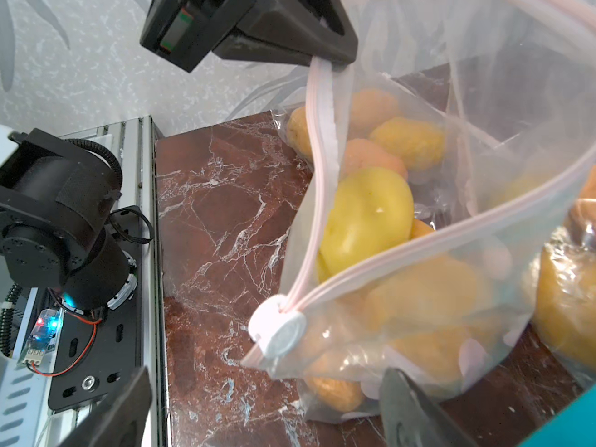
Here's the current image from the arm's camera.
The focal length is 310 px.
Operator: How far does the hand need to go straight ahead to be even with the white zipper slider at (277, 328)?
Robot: 0.034 m
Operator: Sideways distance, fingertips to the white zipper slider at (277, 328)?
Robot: 0.005 m right
